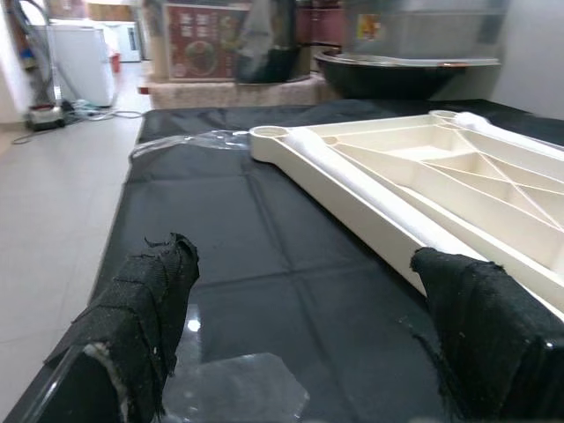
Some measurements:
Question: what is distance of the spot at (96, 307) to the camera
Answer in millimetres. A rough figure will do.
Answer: 66 mm

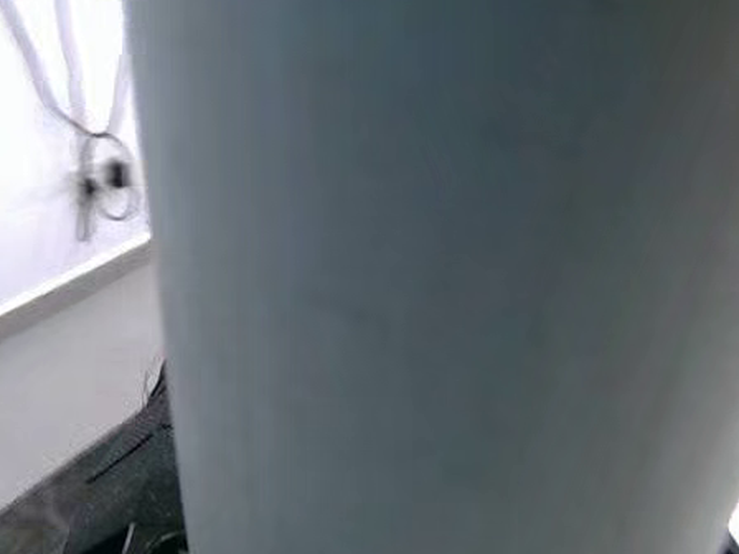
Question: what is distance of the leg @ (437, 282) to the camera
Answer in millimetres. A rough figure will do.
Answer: 46 mm

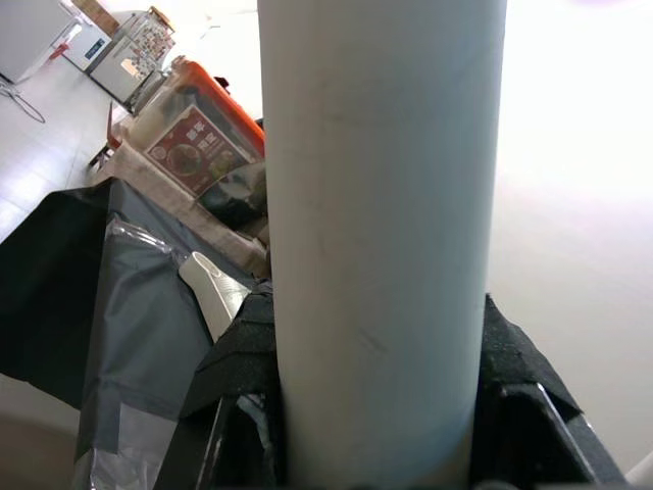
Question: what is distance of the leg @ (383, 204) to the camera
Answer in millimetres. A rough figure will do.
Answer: 56 mm

